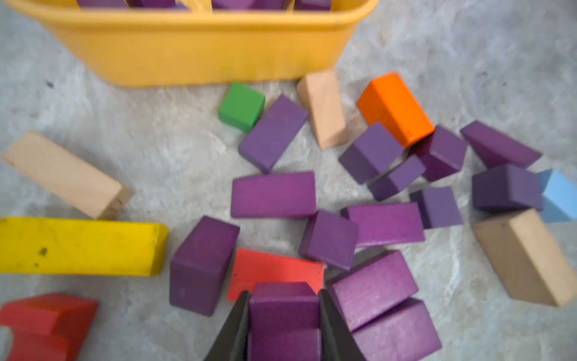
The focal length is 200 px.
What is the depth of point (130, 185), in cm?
14.8
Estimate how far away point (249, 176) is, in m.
0.16
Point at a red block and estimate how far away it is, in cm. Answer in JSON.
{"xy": [49, 321], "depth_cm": 9.8}
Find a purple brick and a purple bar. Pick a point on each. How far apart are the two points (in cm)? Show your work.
Purple brick: at (201, 258), depth ~ 11.8 cm
Purple bar: at (273, 196), depth ~ 14.5 cm
Difference across the image ~ 5.2 cm
Depth difference = 14.5 - 11.8 = 2.7 cm
Total distance = sqrt(difference across the image**2 + depth difference**2) = sqrt(5.2**2 + 2.7**2) = 5.9 cm
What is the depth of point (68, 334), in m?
0.11
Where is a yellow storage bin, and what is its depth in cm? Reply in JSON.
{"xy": [139, 48], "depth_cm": 12.9}
